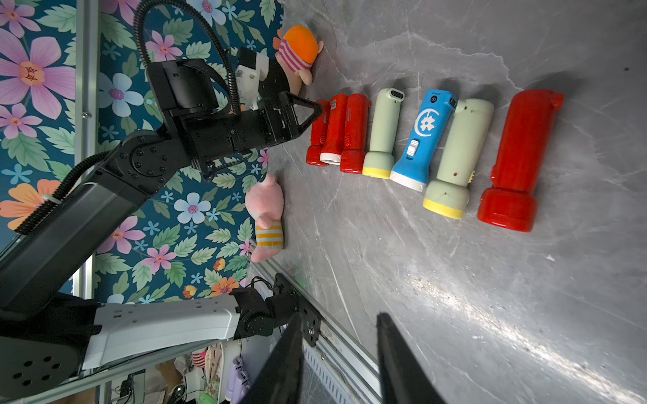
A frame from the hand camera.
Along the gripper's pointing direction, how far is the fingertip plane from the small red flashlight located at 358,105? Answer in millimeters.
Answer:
327 millimeters.
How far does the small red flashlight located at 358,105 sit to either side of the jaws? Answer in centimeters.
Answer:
Right: 3.6 centimeters.
